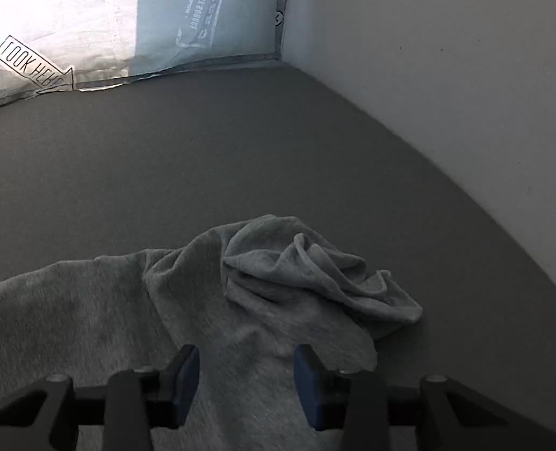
Input: Going by depth from the camera, is pixel [13, 133] the nearer one relative to pixel [522, 110]?
Output: Nope.
Input: How much distance separates the camera from pixel [76, 154]? [centimetres]
Output: I'd say 43.0 centimeters.
Input: What's the depth of pixel [4, 146] in this frame? [centimetres]
Output: 42.2 centimeters.
Input: How far off is pixel [13, 133] from pixel [552, 326]? [centimetres]
Output: Close to 67.0 centimeters.
Input: How much is the distance from pixel [76, 154] to pixel [247, 213]? [centimetres]
Output: About 22.2 centimeters apart.
Input: Give the depth of pixel [247, 213] relative to the camera. [centimetres]
Output: It's about 39.8 centimeters away.
Input: How far from the camera would you say pixel [552, 326] is? [centimetres]
Output: Looks like 32.4 centimeters.
